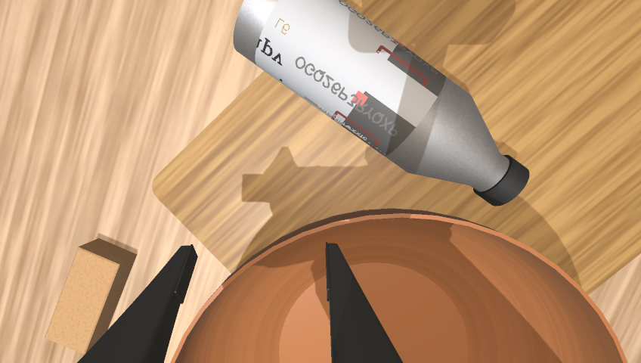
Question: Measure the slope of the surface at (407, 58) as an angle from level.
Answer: around 41°

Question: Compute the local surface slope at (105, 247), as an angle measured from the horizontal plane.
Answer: around 90°

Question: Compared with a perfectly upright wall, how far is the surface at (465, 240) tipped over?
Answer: around 35°

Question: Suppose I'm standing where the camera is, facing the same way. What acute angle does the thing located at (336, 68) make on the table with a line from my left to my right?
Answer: around 35°

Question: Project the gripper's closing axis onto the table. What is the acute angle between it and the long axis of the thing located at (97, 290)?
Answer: around 65°

